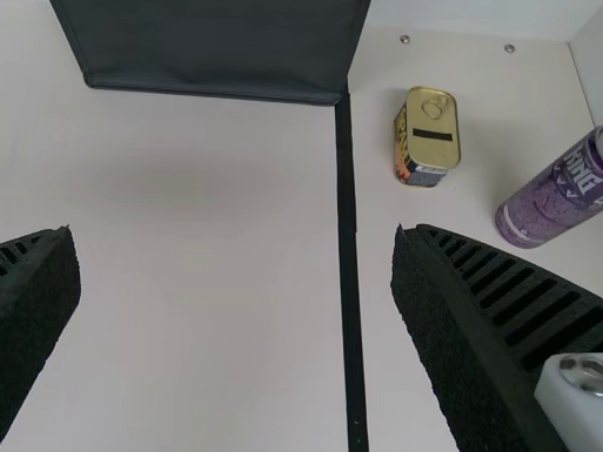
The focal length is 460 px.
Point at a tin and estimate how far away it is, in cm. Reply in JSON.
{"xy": [434, 133], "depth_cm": 48.2}
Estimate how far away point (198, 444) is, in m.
0.383
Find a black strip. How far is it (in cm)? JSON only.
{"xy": [349, 282], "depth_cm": 45.3}
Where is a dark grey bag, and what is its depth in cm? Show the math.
Position in the image: (209, 27)
Edges: (58, 17), (364, 17)
Apparent size = 364 - 58 = 306 px
Physical size ≈ 29.3 cm
Distance = focal length × physical size / apparent size = 460 × 29.3 / 306 = 44.0 cm
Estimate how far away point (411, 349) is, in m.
0.430
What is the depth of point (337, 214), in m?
0.484
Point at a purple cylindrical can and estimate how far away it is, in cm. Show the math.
Position in the image: (573, 186)
Edges: (558, 159), (593, 216)
Apparent size = √((593 - 558)² + (216 - 159)²) = 67 px
Physical size ≈ 5.8 cm
Distance = focal length × physical size / apparent size = 460 × 5.8 / 67 = 39.8 cm
